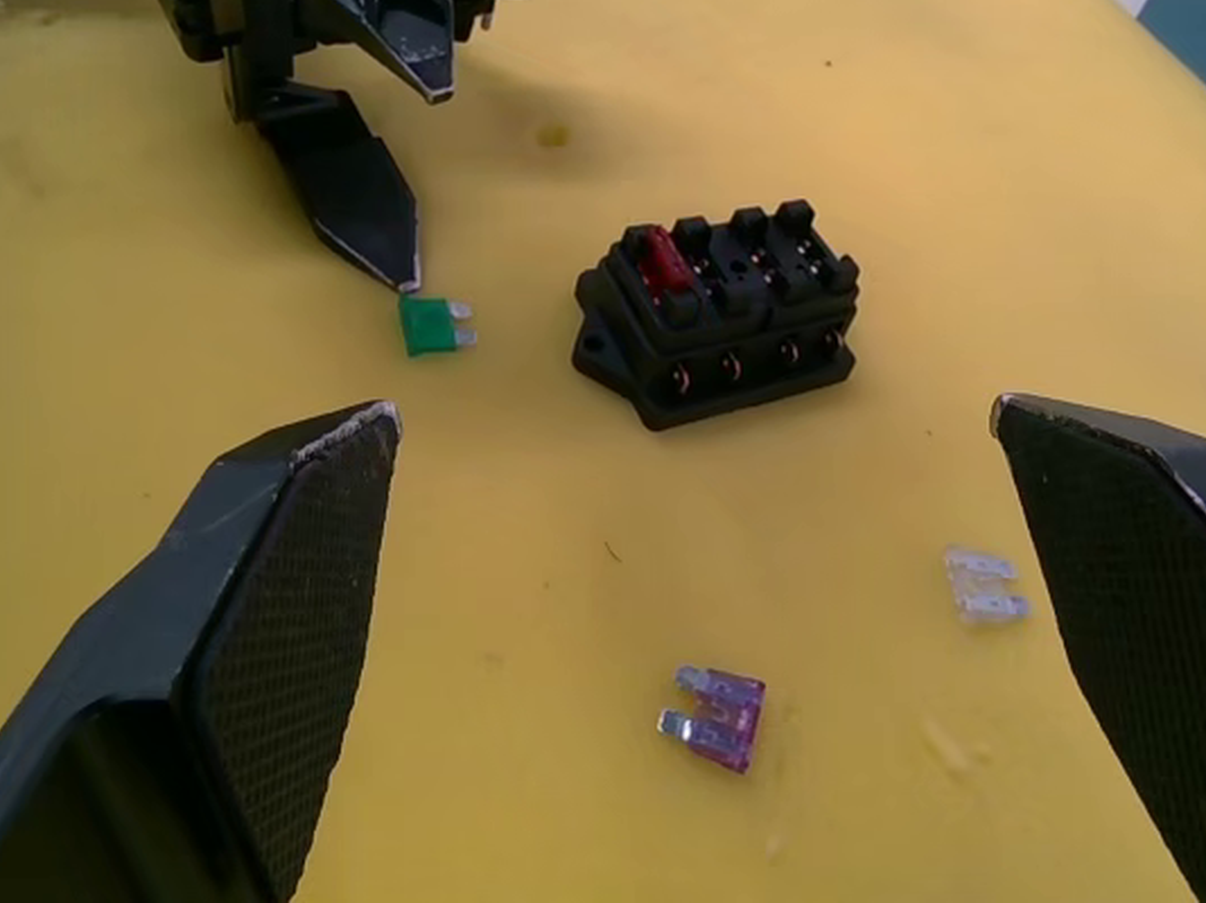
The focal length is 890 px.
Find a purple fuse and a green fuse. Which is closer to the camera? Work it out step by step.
Purple fuse: pixel (719, 732), depth ≈ 17.3 cm
Green fuse: pixel (427, 317), depth ≈ 22.6 cm
Depths: 17.3 < 22.6
Answer: purple fuse
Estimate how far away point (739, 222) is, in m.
0.235
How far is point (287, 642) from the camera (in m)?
0.070
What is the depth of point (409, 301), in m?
0.228
